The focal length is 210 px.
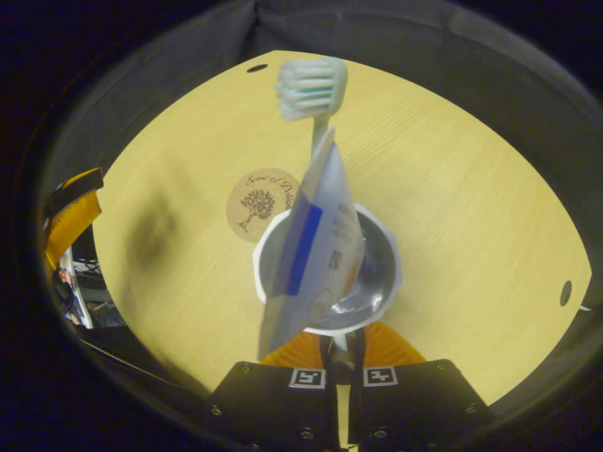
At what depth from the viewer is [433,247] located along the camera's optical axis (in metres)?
0.170

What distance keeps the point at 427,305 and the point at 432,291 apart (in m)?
0.017

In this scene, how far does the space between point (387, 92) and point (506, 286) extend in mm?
357

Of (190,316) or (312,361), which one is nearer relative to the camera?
(312,361)

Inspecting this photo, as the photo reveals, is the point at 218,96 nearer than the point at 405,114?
No

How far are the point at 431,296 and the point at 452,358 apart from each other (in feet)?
0.349

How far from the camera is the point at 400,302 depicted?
16.5 centimetres

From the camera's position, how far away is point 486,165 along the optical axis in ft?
0.559

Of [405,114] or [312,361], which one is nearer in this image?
[312,361]

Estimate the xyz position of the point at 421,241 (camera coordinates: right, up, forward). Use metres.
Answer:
(0.118, -0.017, 0.173)

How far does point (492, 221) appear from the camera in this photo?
0.158m

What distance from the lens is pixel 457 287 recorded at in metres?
0.154

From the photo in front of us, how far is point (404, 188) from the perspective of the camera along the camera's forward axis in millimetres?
188

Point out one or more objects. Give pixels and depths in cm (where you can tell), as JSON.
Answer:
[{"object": "white cup", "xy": [385, 260]}, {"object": "coaster", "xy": [256, 204], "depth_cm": 22.2}, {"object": "toothpaste tube", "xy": [316, 251]}, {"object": "toothbrush", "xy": [311, 88]}]

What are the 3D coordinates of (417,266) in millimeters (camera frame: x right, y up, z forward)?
(112, -45, 169)

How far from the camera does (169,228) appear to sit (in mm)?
242

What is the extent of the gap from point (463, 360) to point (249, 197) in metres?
0.345

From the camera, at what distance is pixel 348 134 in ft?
0.704
